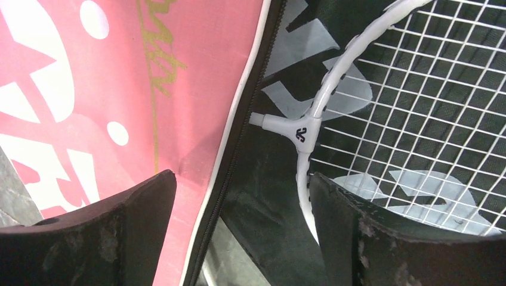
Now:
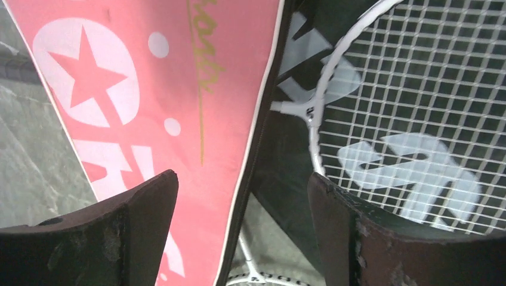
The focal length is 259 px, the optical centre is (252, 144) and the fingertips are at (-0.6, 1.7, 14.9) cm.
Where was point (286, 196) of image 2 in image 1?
[260, 227]
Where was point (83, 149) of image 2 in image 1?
[9, 145]
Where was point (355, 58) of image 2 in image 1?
[370, 67]
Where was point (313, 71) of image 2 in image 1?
[311, 77]
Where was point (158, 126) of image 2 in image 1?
[100, 130]
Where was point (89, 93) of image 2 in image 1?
[9, 76]
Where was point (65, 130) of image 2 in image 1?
out of view
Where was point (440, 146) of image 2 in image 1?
[468, 196]
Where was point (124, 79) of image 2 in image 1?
[52, 63]
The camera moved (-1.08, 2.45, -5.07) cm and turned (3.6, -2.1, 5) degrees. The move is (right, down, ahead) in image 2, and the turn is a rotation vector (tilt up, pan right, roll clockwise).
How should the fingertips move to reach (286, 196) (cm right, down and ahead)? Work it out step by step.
Same point in image 1: (260, 227)
Lens distortion: small
Without the rotation = (260, 227) rotated by (-3.6, 2.1, -5) degrees = (278, 244)
Disparity in y = 244 - 196 = 48 px
Pixels from centre = 244 - 144 = 100 px
Depth = (focal length * move down - pixels from centre * move ahead) / disparity = (259 * 2.45 - 100 * (-5.07)) / 48 = (634.55 - (-507)) / 48 = 1141.55 / 48 = 23.8 cm
Right of the camera = (x - centre x) * depth / focal length = (286 - 252) * 23.8 / 259 = 3.1 cm
Down from the camera = (y - centre y) * depth / focal length = (196 - 144) * 23.8 / 259 = 4.8 cm
From the fingertips = (right, down, depth) - fingertips = (3.1, 4.8, 23.8) - (-0.6, 1.7, 14.9) = (3.7, 3.1, 8.9) cm
Between the fingers? no
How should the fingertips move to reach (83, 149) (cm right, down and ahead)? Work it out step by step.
Same point in image 1: (9, 145)
Lens distortion: small
Without the rotation = (9, 145) rotated by (-3.6, 2.1, -5) degrees = (27, 181)
Disparity in x = 27 - 83 = -56 px
Pixels from centre = 27 - 252 = -225 px
Depth = (focal length * move right - pixels from centre * move ahead) / disparity = (259 * (-1.08) - (-225) * (-5.07)) / (-56) = (-279.72 - 1140.75) / (-56) = -1420.47 / (-56) = 25.4 cm
Right of the camera ≈ -16.8 cm
Down from the camera ≈ 0.5 cm
From the fingertips = (right, down, depth) - fingertips = (-16.8, 0.5, 25.4) - (-0.6, 1.7, 14.9) = (-16.2, -1.2, 10.5) cm
Between the fingers? no
